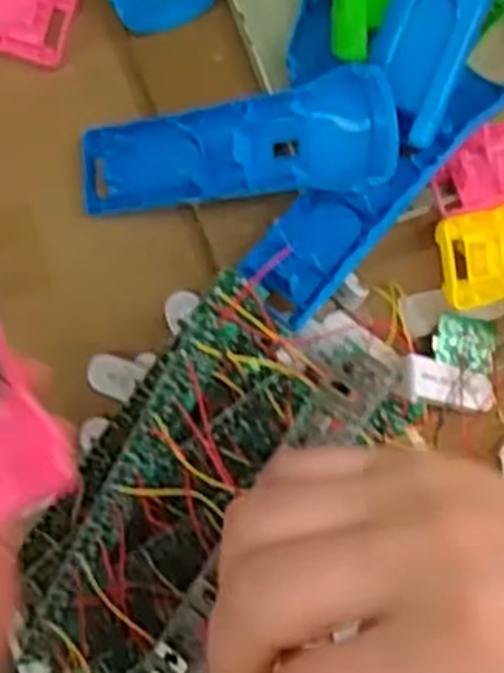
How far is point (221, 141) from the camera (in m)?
0.43
